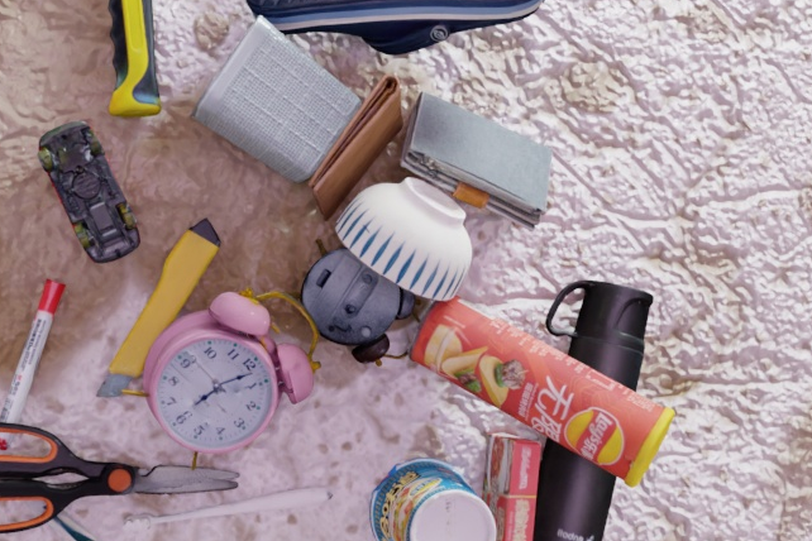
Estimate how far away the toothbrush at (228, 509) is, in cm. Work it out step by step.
Opposite edges: (126, 526), (332, 493)
True size across the view ≈ 17.7 cm
Size in the image = √((332 − 126)² + (526 − 493)²) = 209 px
Focal length ≈ 1160 px
Distance from the camera = focal length × true size / size in the image = 1160 × 17.7 / 209 = 98.2 cm
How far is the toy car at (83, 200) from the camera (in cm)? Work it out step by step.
Opposite edges: (58, 127), (122, 258)
True size across the view ≈ 12.0 cm
Size in the image = √((122 − 58)² + (258 − 127)²) = 146 px
Distance from the camera = focal length × true size / size in the image = 1160 × 12.0 / 146 = 95.3 cm
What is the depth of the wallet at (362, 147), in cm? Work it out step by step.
Opposite edges: (401, 89), (315, 201)
True size across the view ≈ 11.7 cm
Size in the image = √((401 − 315)² + (201 − 89)²) = 141 px
Distance from the camera = focal length × true size / size in the image = 1160 × 11.7 / 141 = 96.3 cm
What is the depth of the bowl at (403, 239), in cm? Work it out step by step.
Opposite edges: (351, 199), (467, 273)
True size across the view ≈ 11.3 cm
Size in the image = √((467 − 351)² + (273 − 199)²) = 138 px
Distance from the camera = focal length × true size / size in the image = 1160 × 11.3 / 138 = 95.0 cm
